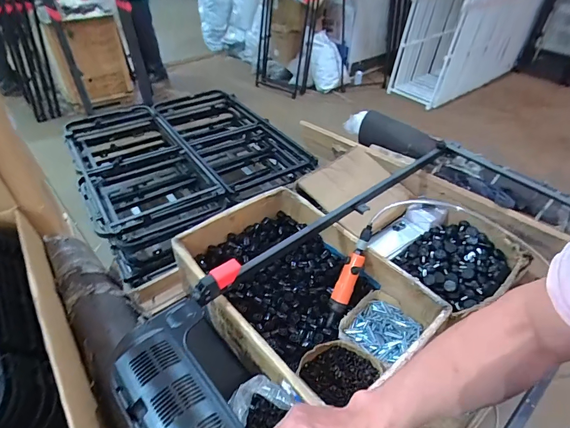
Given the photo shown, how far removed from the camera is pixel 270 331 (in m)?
0.80

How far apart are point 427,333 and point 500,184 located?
1.788ft

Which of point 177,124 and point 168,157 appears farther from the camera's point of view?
point 177,124

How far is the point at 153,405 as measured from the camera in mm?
500

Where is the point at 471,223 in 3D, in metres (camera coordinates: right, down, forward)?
(0.491, 0.026, 0.958)

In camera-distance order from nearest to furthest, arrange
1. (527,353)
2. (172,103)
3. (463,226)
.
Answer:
(527,353) → (463,226) → (172,103)

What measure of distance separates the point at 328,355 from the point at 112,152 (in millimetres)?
2015

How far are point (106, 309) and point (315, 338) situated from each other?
424 mm

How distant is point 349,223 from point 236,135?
1.74 m

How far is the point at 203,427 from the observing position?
0.48 metres

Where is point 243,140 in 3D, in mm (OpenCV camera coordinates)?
(-287, -505, 2483)

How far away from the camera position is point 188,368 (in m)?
0.54

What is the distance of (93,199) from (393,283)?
147.7 cm

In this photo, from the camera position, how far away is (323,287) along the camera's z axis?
2.894 ft

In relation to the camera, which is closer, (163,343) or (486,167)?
(163,343)

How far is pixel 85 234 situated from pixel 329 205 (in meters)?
1.66

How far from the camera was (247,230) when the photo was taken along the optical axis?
38.97 inches

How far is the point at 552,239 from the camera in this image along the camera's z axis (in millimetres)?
926

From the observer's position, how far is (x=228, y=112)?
272.5cm

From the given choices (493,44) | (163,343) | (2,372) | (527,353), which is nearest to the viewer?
(527,353)

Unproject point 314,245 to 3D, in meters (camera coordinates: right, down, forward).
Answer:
(0.076, 0.081, 0.940)

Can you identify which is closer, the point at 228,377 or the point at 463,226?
the point at 228,377

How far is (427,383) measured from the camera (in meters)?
0.41
